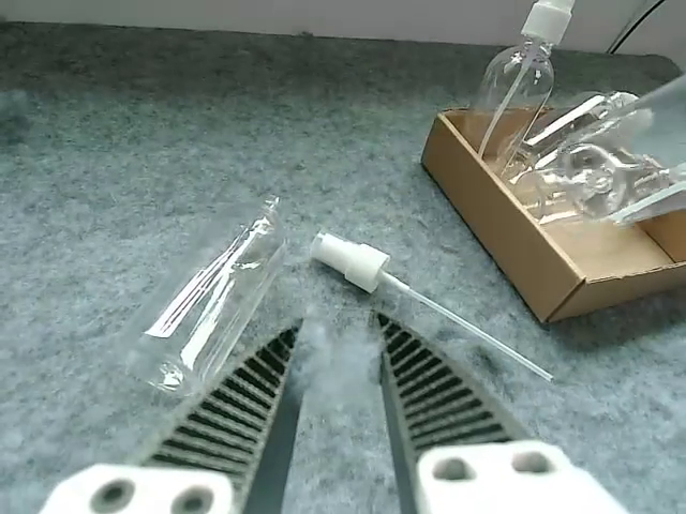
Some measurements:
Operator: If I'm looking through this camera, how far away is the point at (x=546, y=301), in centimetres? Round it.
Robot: That's 27cm.
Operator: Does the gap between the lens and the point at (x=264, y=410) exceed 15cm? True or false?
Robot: False.
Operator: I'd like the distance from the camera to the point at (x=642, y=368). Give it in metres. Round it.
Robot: Its depth is about 0.27m.
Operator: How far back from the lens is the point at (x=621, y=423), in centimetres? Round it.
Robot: Its depth is about 25cm.
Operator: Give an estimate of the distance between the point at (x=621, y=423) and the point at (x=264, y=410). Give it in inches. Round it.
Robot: roughly 9in
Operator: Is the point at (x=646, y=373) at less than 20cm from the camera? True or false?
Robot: False.
